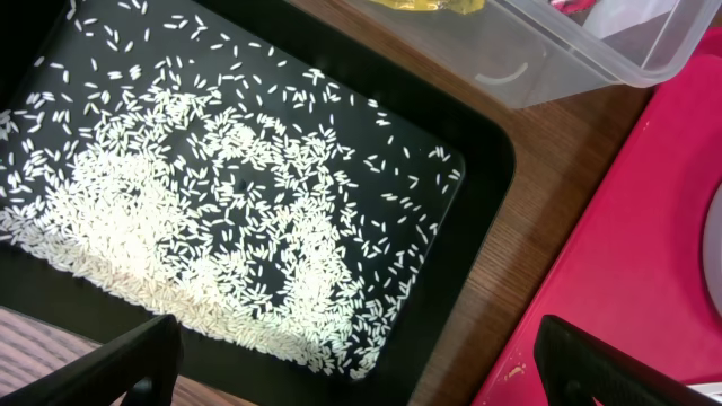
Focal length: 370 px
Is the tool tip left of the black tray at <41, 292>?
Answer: No.
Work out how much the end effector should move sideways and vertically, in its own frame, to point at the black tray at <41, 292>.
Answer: Left by 15.7 centimeters, down by 4.5 centimeters.
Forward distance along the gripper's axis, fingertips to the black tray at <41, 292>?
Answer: ~7.0 centimeters.
